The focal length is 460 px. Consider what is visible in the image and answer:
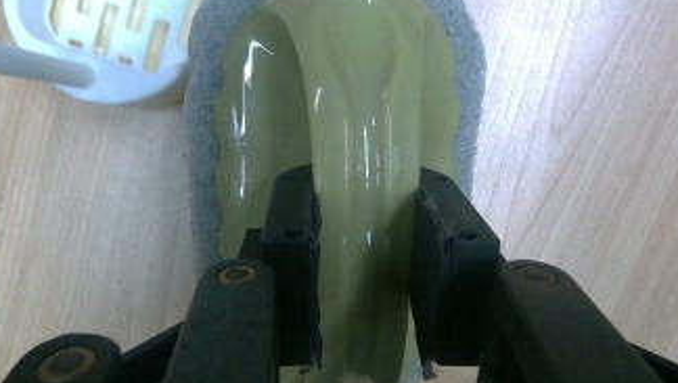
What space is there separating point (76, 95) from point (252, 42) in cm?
7.5

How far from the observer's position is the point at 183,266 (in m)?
0.176

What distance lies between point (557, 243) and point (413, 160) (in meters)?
0.106

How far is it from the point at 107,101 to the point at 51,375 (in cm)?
10.7

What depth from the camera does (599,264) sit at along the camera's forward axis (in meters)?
0.174

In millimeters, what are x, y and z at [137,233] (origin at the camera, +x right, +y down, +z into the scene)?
(-79, 16, 174)

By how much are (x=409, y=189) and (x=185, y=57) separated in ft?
0.296

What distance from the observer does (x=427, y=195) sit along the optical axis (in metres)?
0.093

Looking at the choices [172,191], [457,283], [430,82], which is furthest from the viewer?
[172,191]

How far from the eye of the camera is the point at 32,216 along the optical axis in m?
0.173

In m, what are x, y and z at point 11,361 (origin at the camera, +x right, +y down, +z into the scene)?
(-0.137, 0.071, 0.183)

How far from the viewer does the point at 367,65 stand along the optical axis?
9.2cm

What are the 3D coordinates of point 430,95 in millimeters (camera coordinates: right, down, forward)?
(21, -22, 107)

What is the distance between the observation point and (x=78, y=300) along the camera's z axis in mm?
179

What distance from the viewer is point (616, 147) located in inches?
6.60

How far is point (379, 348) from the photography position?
0.096 m

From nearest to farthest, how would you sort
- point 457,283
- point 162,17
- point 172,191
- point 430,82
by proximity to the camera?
1. point 457,283
2. point 430,82
3. point 162,17
4. point 172,191

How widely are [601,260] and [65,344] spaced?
0.177 metres

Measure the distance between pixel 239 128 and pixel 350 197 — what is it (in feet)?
0.113

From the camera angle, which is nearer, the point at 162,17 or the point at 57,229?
the point at 162,17

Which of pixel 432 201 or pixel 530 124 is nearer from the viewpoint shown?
pixel 432 201

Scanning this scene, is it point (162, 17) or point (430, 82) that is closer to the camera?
point (430, 82)

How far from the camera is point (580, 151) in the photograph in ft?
0.551
